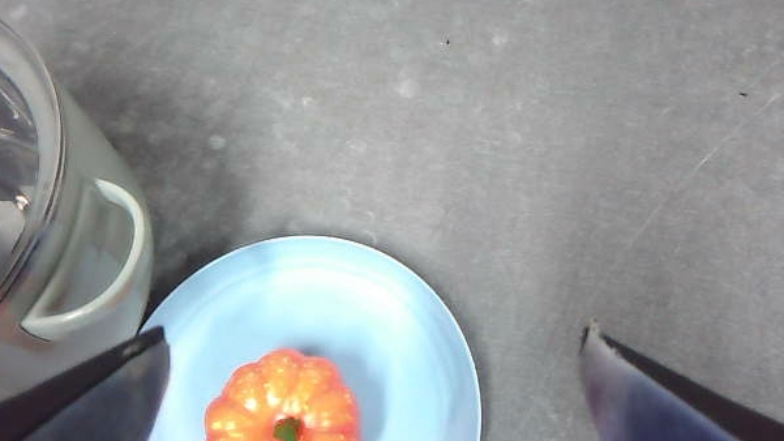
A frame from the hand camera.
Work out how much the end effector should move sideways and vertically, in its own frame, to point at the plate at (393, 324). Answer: You'd move 1.0 centimeters right and 11.2 centimeters down.
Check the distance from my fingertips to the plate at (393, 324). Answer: It's 22.8 centimeters.
